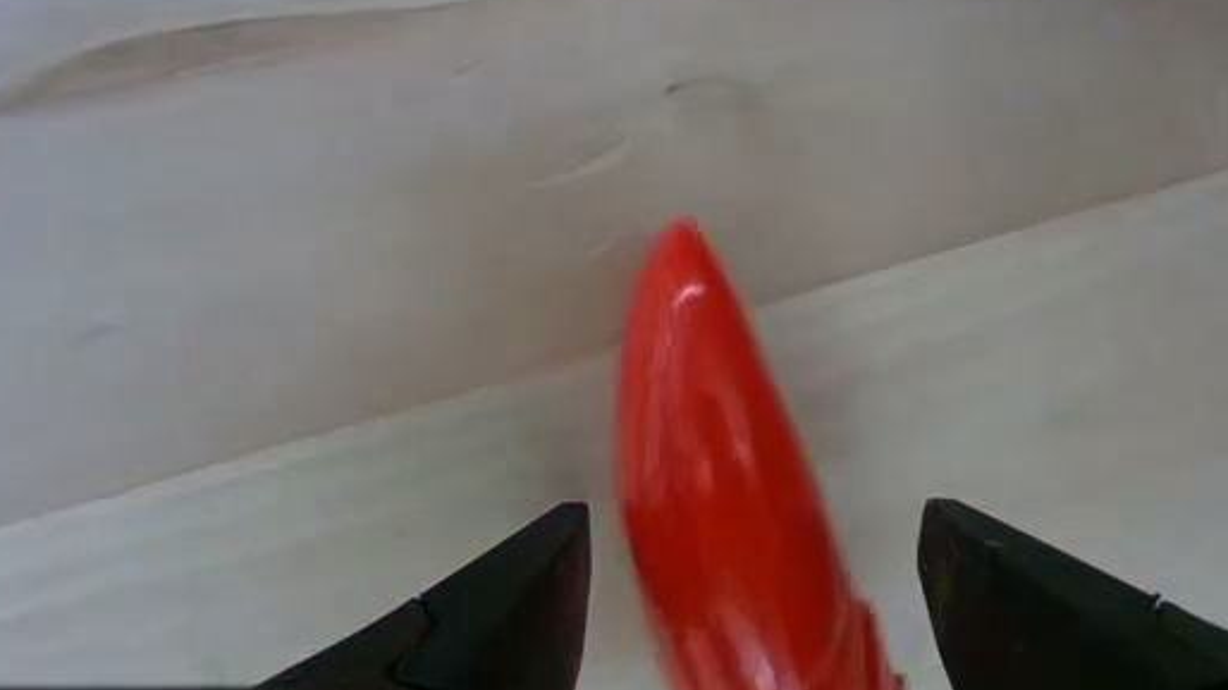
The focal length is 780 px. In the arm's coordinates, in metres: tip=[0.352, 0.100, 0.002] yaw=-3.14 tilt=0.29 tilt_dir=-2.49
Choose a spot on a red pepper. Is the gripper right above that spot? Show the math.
Red pepper: pixel (768, 643)
Spot straight below the gripper: (738, 536)
Error right in the picture: about -0.003 m
Error up in the picture: about -0.006 m
Picture right, in the arm's axes = (cos(yaw), sin(yaw)) = (cos(-3.14), sin(-3.14)) = (-1.000, -0.002)
Picture up, in the arm's axes = (-sin(yaw), cos(yaw)) = (0.002, -1.000)
Move = error right * picture right + error up * picture up = -0.003 * (-1.000, -0.002) + (-0.006) * (0.002, -1.000) = (0.003, 0.006) m
New position = tip + move = (0.352, 0.100) + (0.003, 0.006) = (0.355, 0.106) m
Distance to move = sqrt(0.003^2 + 0.006^2) = 0.007 m
Lined up (within 0.02 m)? 0.007 < 0.02, so yes
